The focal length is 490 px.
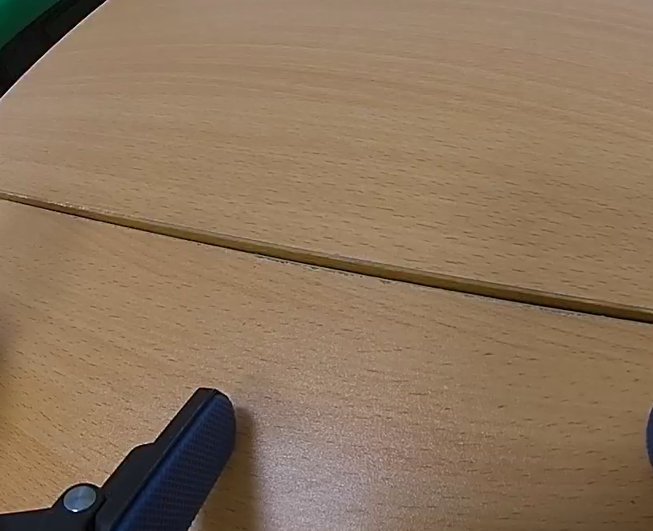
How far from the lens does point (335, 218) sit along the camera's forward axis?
154mm

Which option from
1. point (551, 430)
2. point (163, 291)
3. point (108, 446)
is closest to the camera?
point (551, 430)

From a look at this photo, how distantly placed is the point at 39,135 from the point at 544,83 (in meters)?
0.250

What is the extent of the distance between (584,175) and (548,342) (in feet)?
0.213

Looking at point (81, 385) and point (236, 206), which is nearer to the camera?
point (81, 385)

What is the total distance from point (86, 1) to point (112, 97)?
29.42 inches

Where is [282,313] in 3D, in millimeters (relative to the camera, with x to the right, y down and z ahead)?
(-13, 14, 139)

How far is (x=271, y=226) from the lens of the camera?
157 millimetres

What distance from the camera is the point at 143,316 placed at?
0.147 metres

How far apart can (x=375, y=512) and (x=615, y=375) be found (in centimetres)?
6.9

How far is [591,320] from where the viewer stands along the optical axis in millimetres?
118

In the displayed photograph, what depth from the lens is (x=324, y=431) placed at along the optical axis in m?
0.117

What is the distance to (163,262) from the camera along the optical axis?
15.8 centimetres

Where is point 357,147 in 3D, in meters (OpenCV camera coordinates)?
(0.010, -0.042, 0.172)

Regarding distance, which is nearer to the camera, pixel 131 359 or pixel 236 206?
pixel 131 359

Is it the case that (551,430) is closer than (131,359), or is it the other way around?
(551,430)

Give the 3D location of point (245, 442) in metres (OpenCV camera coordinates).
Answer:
(-0.022, 0.045, 0.119)

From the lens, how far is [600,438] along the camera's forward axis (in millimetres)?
100

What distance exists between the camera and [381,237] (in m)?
0.146

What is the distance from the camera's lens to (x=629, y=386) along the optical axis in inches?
4.14

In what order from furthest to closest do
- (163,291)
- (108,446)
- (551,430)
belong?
(163,291) > (108,446) > (551,430)

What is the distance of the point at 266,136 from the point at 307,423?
0.111 m

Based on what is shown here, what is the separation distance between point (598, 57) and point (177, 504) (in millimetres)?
231
